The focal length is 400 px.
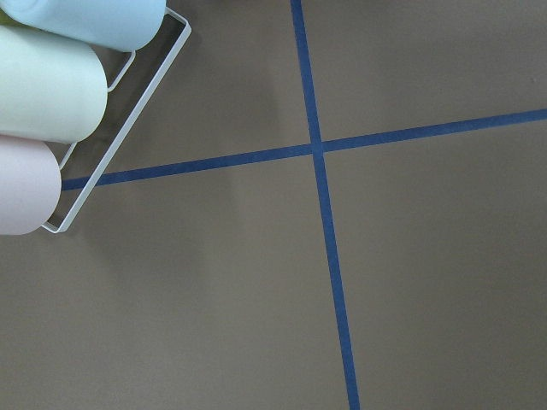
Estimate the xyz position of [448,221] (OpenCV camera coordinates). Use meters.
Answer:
(0.164, 0.013, 0.374)

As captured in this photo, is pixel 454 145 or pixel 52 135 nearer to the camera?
pixel 52 135

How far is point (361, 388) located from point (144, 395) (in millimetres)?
209

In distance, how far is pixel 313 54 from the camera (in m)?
0.372

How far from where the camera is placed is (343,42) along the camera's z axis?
1.219ft

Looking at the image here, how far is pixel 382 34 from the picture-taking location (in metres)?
0.371

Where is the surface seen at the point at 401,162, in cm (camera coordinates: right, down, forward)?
(12.0, -4.2, 37.4)

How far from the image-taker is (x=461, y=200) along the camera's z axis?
37.4 centimetres

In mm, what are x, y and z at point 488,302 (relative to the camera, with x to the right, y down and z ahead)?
(203, 90, 375)

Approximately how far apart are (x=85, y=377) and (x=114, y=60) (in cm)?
30.3

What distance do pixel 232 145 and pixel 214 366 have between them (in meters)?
0.212

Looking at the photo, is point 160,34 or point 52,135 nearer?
point 52,135

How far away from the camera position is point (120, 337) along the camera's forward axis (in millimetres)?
381

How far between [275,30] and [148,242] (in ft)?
0.765

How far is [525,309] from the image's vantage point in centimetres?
37.5

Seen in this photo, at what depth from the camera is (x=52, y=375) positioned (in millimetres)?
382

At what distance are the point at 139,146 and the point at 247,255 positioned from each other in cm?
14.5

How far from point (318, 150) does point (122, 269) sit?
21.8cm

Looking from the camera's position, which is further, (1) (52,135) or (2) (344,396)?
(2) (344,396)

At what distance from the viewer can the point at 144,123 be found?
37.6cm

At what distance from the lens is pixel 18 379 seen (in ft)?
1.255
